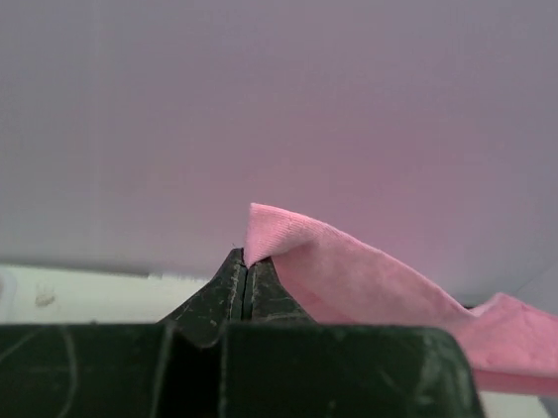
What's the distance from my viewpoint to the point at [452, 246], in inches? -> 26.7
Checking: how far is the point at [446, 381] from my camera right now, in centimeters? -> 3.2
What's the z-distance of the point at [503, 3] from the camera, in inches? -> 15.4
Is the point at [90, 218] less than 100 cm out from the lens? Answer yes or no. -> Yes
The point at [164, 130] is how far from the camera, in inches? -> 16.9
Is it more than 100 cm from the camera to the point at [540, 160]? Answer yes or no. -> No
